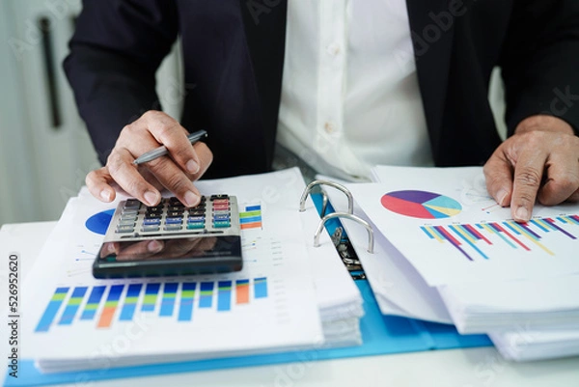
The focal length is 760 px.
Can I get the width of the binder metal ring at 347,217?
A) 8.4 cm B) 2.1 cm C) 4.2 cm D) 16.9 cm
C
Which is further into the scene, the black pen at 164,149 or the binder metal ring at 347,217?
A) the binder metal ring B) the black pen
B
